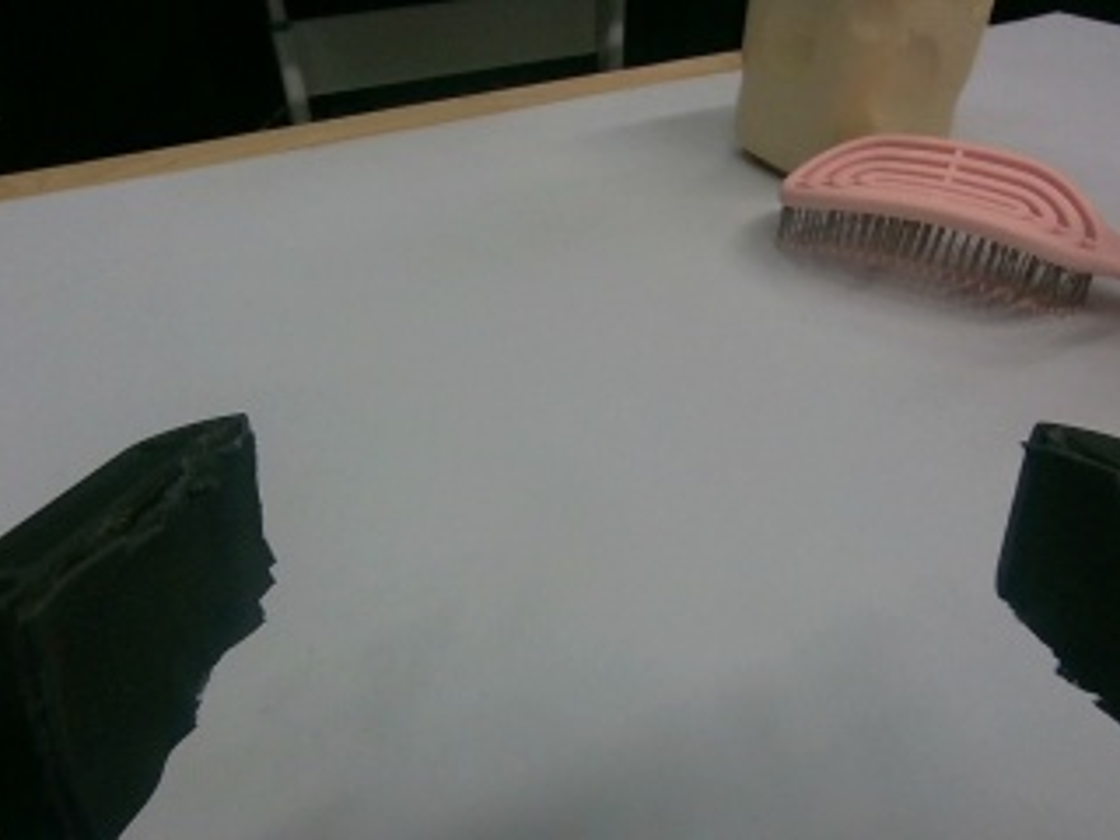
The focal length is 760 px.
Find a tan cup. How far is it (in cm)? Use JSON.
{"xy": [855, 61], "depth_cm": 31.1}
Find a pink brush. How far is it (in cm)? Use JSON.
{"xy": [943, 208], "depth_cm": 28.3}
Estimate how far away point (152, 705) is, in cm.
6.9
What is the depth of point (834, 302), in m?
0.286
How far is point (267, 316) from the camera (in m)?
0.283
